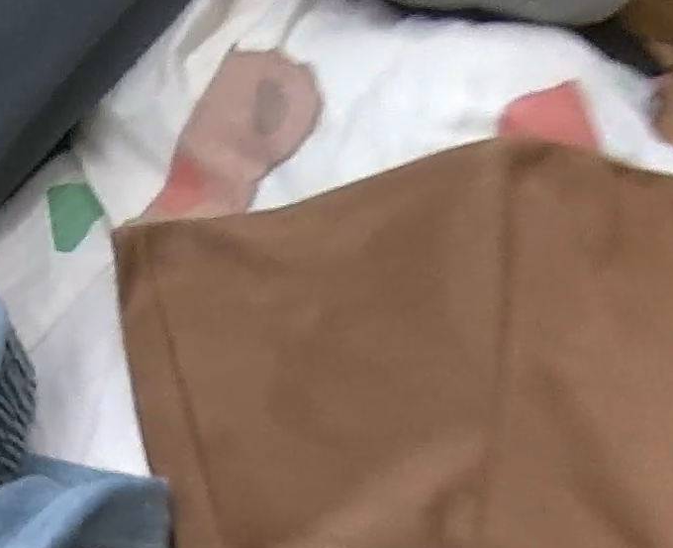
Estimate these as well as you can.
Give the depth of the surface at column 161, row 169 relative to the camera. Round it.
around 0.41 m
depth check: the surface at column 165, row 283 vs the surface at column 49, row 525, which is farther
the surface at column 165, row 283
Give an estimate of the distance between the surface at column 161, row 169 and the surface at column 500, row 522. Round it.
around 0.27 m
